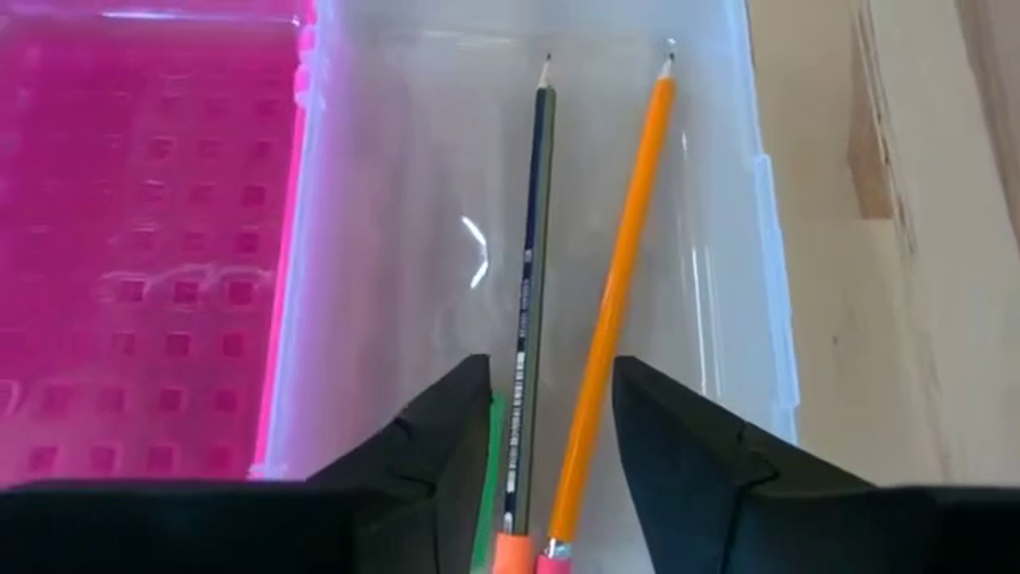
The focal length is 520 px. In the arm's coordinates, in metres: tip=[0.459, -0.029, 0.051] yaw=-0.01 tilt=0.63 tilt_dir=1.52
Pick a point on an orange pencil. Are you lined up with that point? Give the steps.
Orange pencil: pixel (576, 479)
Spot straight below the gripper: (542, 401)
Error right in the picture ≈ 0.009 m
Error up in the picture ≈ -0.023 m
Picture right, in the arm's axes = (cos(yaw), sin(yaw)) = (cos(-0.01), sin(-0.01)) = (1.000, -0.010)
Picture up, in the arm's axes = (-sin(yaw), cos(yaw)) = (0.010, 1.000)
Move = error right × picture right + error up × picture up = 0.009 × (1.000, -0.010) + (-0.023) × (0.010, 1.000) = (0.009, -0.023) m
New position = tip + move = (0.459, -0.029) + (0.009, -0.023) = (0.468, -0.052) m
Length of the move = √(0.009² + (-0.023)²) = 0.025 m
Lined up (within 0.02 m)? 0.025 ≥ 0.02, so no
